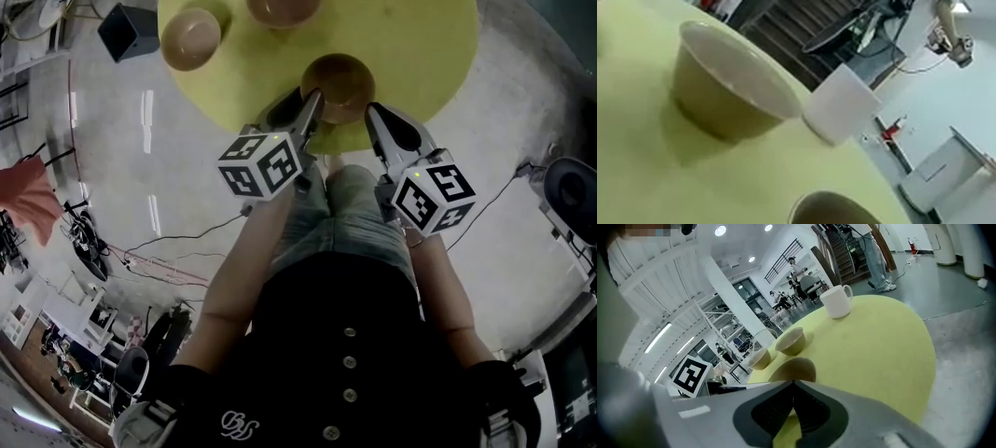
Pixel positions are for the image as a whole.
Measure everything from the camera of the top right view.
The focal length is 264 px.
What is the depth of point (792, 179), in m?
0.238
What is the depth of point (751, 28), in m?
2.460
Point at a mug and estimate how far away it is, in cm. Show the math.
Location: (837, 105)
Edges: (819, 87), (862, 131)
Size in the image = √((862 − 819)² + (131 − 87)²) = 62 px
Real size ≈ 8.5 cm
Depth = focal length × real size / size in the image = 264 × 8.5 / 62 = 36.2 cm
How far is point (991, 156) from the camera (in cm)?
218.5
